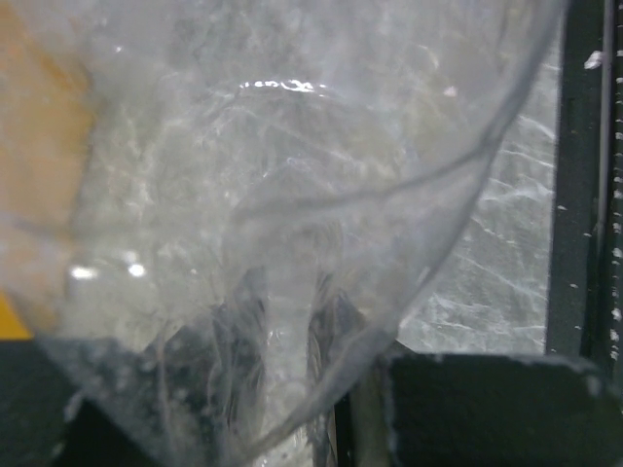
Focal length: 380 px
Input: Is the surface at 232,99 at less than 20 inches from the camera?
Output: yes
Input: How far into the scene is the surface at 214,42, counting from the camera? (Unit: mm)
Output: Somewhere near 352 millimeters.
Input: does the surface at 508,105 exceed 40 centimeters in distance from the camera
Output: no
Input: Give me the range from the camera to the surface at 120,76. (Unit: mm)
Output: Around 367 millimeters.
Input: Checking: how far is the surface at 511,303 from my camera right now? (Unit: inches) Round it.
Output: About 10 inches.
